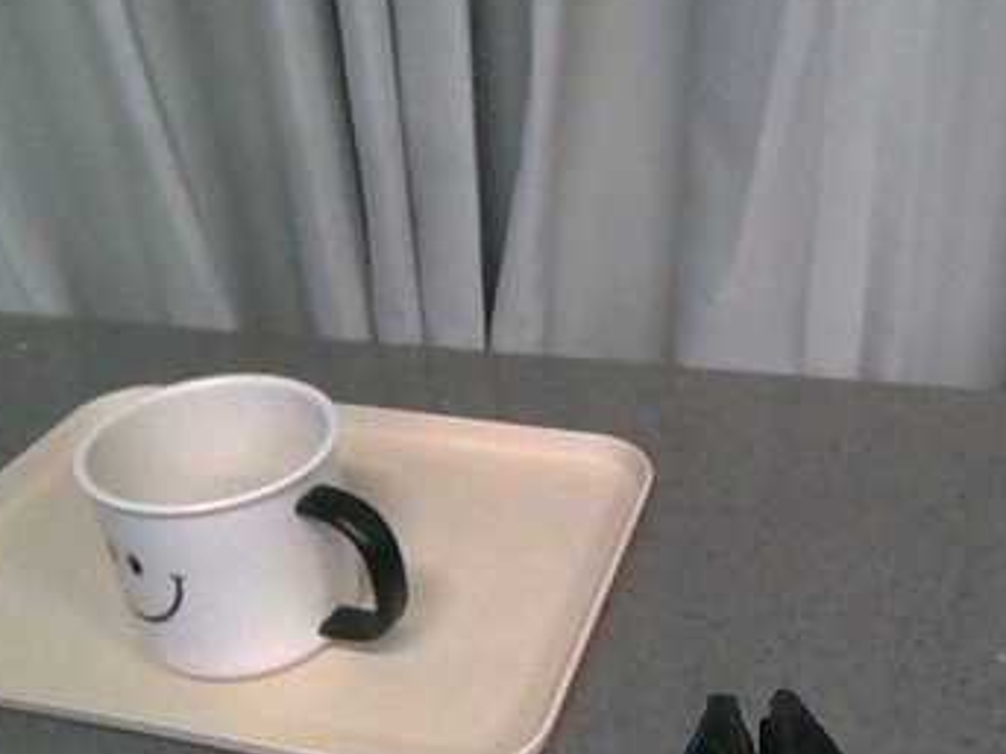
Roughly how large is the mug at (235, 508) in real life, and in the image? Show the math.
True span ≈ 12.1 cm
Opposite edges: (184, 381), (298, 661)
Span in the image = sqrt((298 - 184)^2 + (661 - 381)^2) = 302 px
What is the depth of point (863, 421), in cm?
62.5
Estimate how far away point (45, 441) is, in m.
0.593
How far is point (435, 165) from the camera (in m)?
0.625
